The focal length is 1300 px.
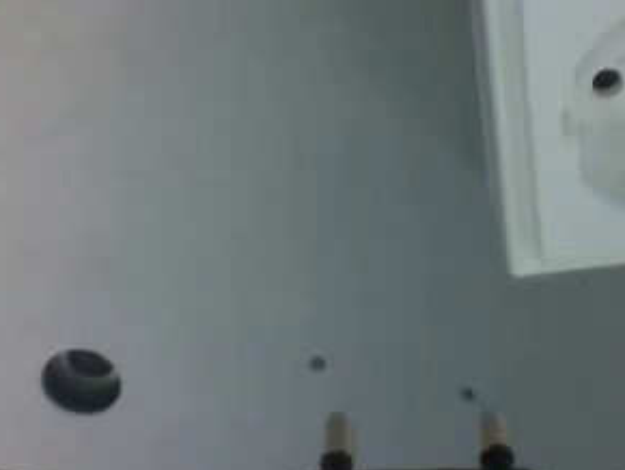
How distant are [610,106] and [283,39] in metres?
0.07

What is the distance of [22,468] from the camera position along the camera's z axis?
32.1 centimetres

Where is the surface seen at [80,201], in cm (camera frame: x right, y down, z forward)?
(-5.0, -0.7, 28.7)

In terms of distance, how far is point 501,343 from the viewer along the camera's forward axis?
0.976ft

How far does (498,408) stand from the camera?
0.30 meters

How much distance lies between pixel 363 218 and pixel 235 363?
0.157 ft

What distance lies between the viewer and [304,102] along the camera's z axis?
0.898 ft

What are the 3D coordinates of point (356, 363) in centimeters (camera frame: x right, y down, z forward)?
(1.0, 3.0, 30.2)

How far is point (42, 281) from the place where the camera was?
0.30m

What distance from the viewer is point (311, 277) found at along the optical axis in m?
0.29

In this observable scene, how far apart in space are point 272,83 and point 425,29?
34 millimetres

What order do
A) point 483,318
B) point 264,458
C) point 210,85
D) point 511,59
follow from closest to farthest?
point 511,59
point 210,85
point 483,318
point 264,458

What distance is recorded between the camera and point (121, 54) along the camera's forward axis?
0.27 meters

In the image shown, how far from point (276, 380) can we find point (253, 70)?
0.08 m

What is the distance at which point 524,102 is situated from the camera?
0.719ft

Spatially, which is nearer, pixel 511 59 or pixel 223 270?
pixel 511 59

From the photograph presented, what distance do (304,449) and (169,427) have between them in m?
0.03

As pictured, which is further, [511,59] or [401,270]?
[401,270]

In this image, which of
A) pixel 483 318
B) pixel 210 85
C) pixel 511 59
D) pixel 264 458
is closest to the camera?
pixel 511 59

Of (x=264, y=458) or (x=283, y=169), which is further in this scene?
(x=264, y=458)

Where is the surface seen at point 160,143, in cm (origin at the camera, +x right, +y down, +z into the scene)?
(-3.2, -1.9, 28.0)

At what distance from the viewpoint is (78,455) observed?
0.32 m

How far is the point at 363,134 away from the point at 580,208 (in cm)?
6.5
